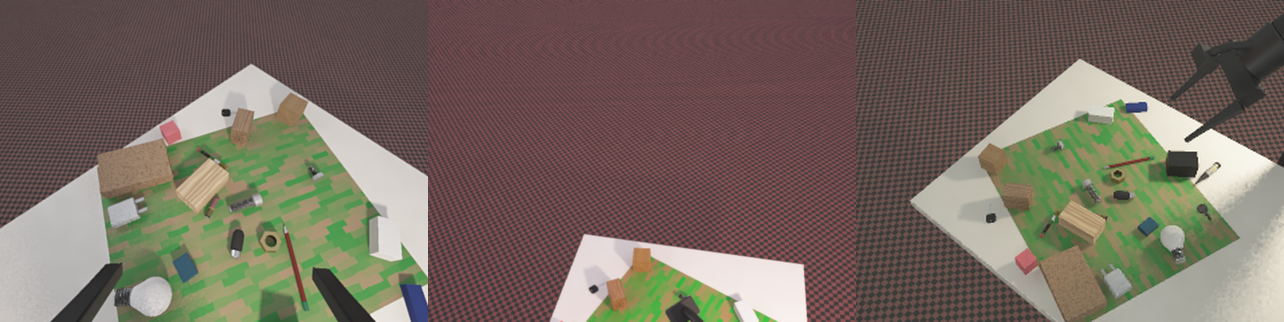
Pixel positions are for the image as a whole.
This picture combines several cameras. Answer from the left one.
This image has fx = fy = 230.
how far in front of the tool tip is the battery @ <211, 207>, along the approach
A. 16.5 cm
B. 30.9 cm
B

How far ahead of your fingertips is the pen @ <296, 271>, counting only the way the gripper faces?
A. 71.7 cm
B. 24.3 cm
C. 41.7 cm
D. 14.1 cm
B

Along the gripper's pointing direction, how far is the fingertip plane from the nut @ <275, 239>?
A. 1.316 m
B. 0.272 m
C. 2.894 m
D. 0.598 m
B

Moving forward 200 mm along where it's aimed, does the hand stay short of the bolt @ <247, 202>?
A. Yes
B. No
A

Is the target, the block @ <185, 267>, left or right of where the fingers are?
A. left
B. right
A

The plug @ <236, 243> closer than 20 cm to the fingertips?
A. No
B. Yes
A

